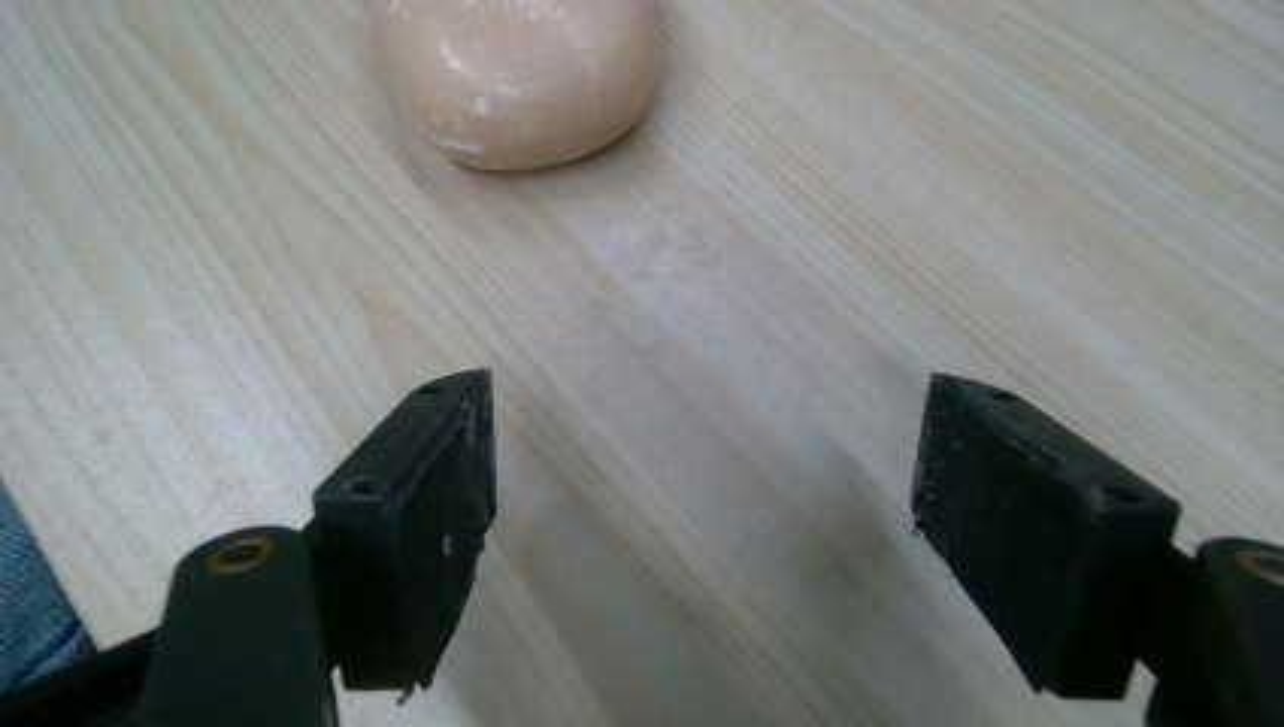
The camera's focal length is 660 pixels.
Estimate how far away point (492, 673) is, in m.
0.107
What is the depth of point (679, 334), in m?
0.126
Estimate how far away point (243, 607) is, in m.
0.055
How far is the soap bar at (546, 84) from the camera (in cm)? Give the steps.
True size ≈ 5.0 cm
Edges: (392, 84), (652, 84)
Size in the image = 652 - 392 = 260 px
Distance from the camera = focal length * true size / size in the image = 660 * 5.0 / 260 = 12.7 cm
